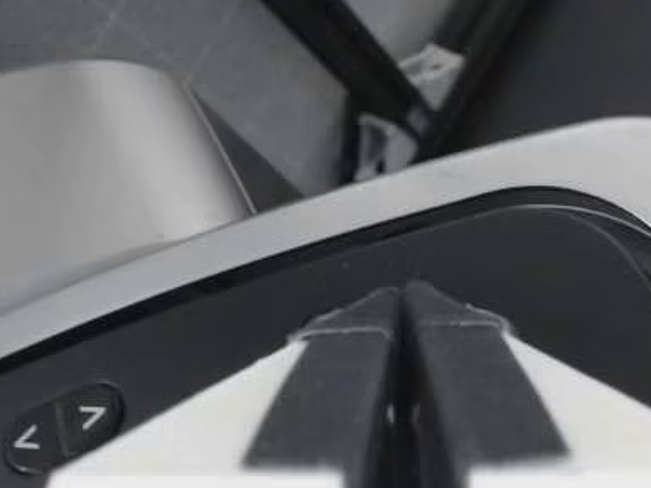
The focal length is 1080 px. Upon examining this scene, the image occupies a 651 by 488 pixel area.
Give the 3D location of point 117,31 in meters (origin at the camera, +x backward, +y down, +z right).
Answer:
(-0.357, -0.069, -0.067)

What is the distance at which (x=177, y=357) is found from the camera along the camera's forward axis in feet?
0.552

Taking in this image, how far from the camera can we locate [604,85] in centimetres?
48.3

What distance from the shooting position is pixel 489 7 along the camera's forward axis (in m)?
0.494

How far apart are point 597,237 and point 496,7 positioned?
1.165 feet

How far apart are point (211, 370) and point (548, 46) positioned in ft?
1.218

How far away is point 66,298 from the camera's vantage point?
0.594 feet

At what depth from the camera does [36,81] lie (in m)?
0.221

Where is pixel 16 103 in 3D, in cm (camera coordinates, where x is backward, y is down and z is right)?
(-21.9, -2.8, -6.1)

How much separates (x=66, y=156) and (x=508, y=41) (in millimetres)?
334

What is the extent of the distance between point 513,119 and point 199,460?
1.455 feet

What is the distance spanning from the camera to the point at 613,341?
0.491 ft

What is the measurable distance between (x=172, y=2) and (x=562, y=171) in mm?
233

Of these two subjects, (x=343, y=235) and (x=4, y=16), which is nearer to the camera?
(x=343, y=235)

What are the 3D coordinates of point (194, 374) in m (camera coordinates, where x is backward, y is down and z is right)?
(-0.167, 0.020, -0.020)

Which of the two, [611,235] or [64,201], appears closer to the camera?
[611,235]

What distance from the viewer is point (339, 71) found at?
17.83 inches

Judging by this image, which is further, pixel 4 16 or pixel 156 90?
pixel 4 16

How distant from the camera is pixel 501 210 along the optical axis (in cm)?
16.1

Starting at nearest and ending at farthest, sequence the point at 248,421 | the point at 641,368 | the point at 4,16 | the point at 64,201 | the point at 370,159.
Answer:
1. the point at 248,421
2. the point at 641,368
3. the point at 64,201
4. the point at 4,16
5. the point at 370,159

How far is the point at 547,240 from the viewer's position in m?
0.157

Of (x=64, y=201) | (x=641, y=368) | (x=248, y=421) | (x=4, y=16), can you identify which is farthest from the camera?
(x=4, y=16)

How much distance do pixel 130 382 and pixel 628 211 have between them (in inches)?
3.16
